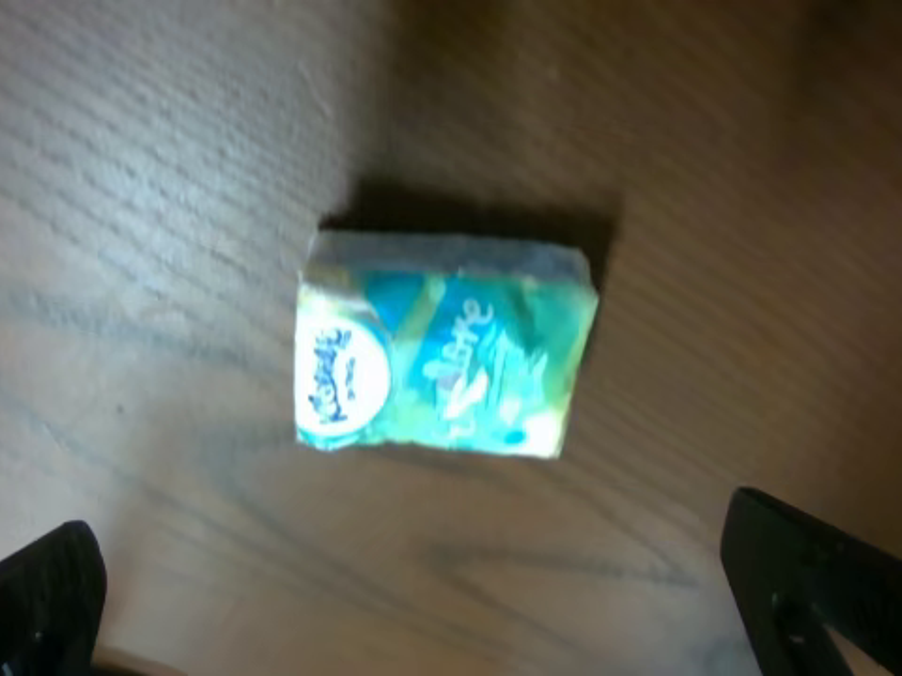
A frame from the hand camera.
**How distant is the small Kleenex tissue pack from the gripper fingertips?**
approximately 6.3cm

